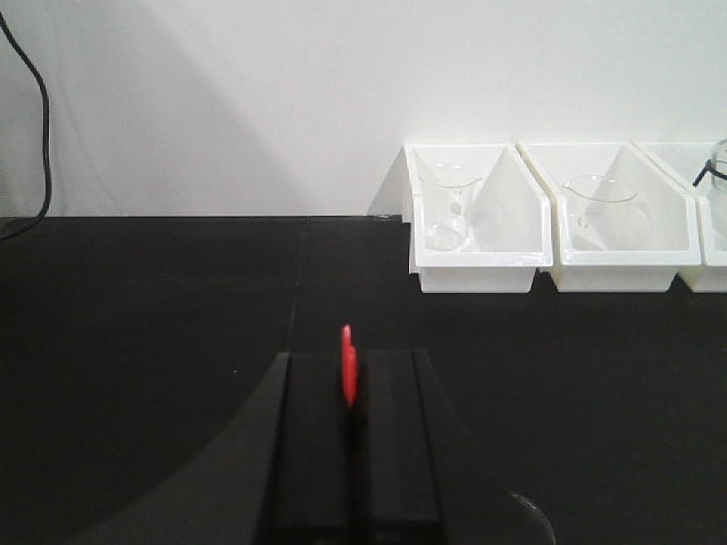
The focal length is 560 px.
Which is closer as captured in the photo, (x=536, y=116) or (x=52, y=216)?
(x=536, y=116)

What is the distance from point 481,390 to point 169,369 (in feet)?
1.011

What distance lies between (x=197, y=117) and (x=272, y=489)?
76.8 cm

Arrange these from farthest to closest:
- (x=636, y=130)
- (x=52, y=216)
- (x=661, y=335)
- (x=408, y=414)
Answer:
(x=52, y=216)
(x=636, y=130)
(x=661, y=335)
(x=408, y=414)

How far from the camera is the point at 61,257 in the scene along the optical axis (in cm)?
75.6

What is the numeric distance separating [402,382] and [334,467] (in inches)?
0.90

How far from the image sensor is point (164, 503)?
0.069 meters

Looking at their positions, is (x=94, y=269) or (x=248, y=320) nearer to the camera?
(x=248, y=320)

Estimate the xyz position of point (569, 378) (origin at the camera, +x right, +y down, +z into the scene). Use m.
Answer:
(0.215, 0.128, 0.551)

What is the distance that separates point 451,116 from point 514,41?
0.121m

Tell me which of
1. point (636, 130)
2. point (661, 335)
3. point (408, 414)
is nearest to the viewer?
point (408, 414)

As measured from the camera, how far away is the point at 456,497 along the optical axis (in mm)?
73

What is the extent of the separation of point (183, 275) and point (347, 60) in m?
0.353

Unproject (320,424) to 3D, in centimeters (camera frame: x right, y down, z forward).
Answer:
(-0.5, 2.9, 9.3)

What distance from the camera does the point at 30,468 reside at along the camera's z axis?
1.534ft

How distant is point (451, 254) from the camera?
0.628 metres

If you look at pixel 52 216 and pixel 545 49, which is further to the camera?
pixel 52 216

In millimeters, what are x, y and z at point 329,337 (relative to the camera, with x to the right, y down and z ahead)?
(-22, 98, 607)

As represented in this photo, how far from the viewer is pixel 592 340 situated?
23.63 inches

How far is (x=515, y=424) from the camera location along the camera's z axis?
0.503 meters

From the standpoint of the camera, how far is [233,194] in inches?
33.21

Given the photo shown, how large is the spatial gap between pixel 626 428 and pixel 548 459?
85 millimetres

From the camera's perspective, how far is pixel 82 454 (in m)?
0.479
